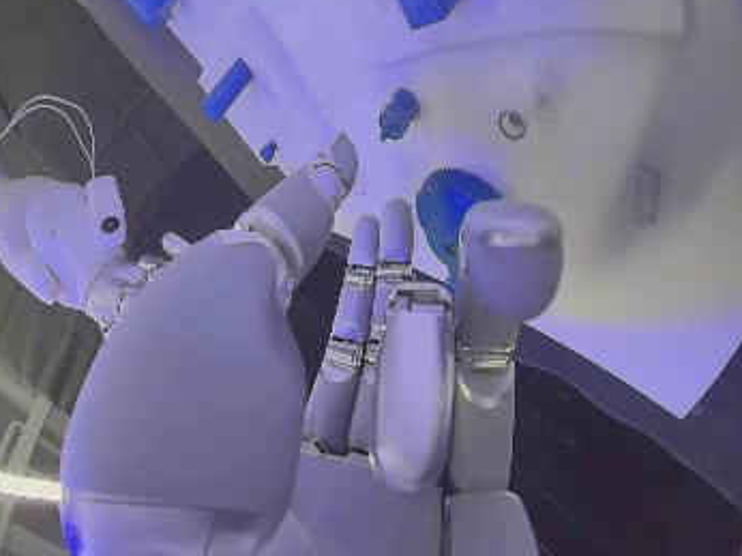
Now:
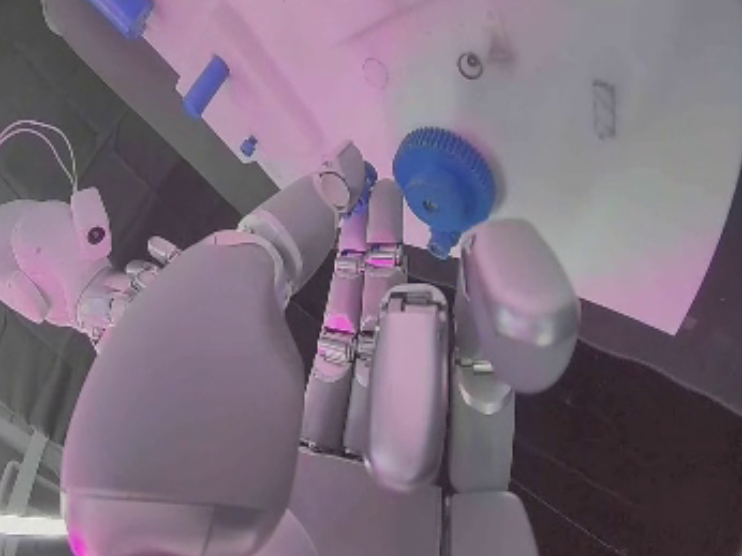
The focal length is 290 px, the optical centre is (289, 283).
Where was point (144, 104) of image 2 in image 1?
[168, 89]
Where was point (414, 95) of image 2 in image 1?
[446, 135]
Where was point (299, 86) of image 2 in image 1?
[324, 103]
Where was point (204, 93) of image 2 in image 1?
[228, 94]
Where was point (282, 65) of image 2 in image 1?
[308, 79]
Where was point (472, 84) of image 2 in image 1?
[512, 143]
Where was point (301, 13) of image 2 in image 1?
[332, 30]
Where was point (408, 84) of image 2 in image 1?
[441, 123]
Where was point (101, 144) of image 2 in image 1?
[123, 122]
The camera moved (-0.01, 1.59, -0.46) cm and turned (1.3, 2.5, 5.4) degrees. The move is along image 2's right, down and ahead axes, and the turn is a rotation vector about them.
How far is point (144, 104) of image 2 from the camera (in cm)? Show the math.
Same point in image 1: (168, 89)
Lens distortion: too large to triangulate
Depth by eye: about 48.6 cm
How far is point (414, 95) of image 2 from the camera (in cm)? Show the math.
Same point in image 1: (446, 135)
Lens distortion: too large to triangulate
Depth by eye: about 12.3 cm
